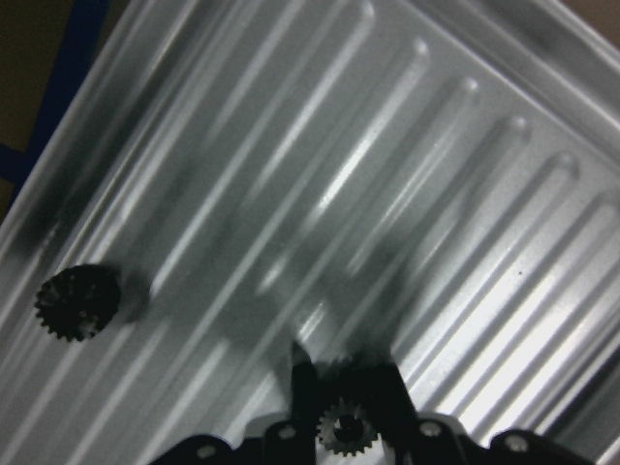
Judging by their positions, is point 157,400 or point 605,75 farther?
point 157,400

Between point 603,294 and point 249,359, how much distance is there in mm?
119

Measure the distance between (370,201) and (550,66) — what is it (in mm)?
66

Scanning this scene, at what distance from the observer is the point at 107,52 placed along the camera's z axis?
0.411ft

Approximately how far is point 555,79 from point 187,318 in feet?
0.447

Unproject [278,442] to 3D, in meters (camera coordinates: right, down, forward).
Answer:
(-0.008, 0.051, 0.109)

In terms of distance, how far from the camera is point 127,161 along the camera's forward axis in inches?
5.46

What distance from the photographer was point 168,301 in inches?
5.78

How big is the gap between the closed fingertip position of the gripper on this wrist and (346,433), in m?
0.016

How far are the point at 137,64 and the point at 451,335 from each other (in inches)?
5.08

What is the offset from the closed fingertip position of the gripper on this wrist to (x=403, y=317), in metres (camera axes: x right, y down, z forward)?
(0.018, -0.030, -0.011)

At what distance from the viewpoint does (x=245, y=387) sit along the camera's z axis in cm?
15.3

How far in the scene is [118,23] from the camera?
12.3 cm

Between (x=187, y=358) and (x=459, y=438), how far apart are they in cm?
8.8

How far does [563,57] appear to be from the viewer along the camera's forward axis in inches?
5.17

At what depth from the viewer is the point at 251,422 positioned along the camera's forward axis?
4.80 inches

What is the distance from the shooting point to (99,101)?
0.426ft

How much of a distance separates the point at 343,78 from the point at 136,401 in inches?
4.95

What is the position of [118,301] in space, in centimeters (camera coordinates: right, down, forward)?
(-6.2, 2.2, 14.5)

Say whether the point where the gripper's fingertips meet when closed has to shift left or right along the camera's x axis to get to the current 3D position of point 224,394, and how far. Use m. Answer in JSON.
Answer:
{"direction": "left", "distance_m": 0.042}

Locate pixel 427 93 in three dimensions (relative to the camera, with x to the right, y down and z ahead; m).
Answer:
(0.035, -0.042, 0.136)

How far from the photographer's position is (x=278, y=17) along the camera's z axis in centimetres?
13.1
